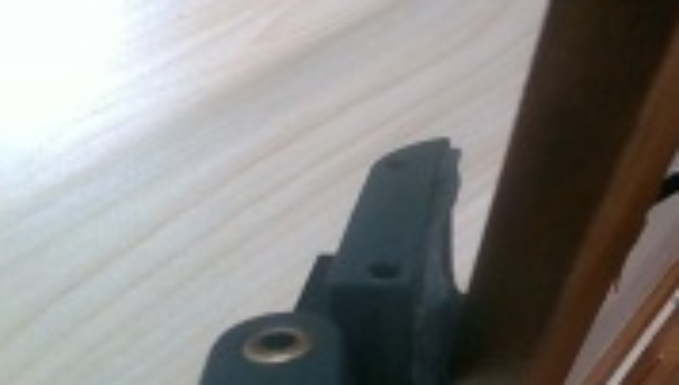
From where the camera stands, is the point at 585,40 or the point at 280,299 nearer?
the point at 585,40

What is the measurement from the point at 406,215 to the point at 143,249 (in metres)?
0.19

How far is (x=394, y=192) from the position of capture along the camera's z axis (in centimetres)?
9.1

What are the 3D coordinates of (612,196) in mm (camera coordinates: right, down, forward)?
(21, 0, 62)

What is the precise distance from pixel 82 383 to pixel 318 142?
0.11 meters

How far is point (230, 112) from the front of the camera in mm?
307

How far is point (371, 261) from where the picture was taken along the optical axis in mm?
78

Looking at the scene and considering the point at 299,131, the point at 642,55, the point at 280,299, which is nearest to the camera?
the point at 642,55

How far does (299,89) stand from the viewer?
1.041 ft

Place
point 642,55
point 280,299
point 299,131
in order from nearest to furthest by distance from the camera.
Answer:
point 642,55 → point 280,299 → point 299,131

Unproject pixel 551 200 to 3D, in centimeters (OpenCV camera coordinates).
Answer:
(1.7, 0.1, 6.5)

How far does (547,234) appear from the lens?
6.8 cm

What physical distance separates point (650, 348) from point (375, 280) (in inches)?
5.13

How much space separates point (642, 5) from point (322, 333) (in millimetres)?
38

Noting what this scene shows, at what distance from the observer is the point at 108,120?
302 millimetres

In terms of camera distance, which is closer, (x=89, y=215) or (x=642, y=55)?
(x=642, y=55)

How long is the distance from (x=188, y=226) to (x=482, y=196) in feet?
0.31

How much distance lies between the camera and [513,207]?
0.07 m

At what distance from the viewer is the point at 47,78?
31.6 cm

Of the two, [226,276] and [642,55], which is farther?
[226,276]

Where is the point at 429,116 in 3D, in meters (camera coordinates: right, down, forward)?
(0.035, -0.029, 0.310)

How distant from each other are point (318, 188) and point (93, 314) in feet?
0.26

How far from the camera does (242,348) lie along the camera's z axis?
2.79 inches
